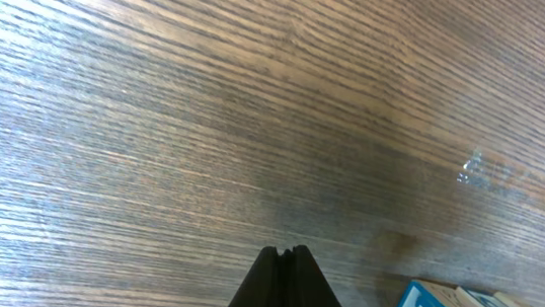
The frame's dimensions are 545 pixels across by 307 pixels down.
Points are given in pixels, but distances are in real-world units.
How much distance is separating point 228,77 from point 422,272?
0.430ft

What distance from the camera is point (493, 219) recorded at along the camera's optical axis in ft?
0.53

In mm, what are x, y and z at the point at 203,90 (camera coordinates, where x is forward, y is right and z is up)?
(113, -23, 21)

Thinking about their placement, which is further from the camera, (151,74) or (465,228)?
(465,228)

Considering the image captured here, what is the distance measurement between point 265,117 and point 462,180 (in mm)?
101

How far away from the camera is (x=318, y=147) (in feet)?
0.42

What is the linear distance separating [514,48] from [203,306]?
17.4cm

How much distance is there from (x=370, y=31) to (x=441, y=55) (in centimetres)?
3.5

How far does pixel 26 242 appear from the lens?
111 mm

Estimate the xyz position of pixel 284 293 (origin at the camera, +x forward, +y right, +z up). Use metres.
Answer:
(0.078, 0.003, -0.033)

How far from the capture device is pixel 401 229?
5.86 inches

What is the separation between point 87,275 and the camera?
0.12 metres

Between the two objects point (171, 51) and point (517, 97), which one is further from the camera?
point (517, 97)

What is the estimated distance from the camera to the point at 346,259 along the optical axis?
0.14 m

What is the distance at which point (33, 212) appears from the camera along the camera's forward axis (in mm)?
109

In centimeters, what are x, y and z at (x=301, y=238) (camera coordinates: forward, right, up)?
(13.6, 1.2, -3.5)

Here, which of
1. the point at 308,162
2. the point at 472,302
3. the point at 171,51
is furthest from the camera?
the point at 472,302

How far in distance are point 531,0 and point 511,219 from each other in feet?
0.35

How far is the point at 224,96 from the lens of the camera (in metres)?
0.12

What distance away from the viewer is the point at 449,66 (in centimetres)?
13.4

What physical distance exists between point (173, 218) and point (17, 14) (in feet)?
0.25

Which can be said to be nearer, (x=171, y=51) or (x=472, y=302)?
(x=171, y=51)

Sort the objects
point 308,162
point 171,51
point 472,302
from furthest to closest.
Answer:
1. point 472,302
2. point 308,162
3. point 171,51
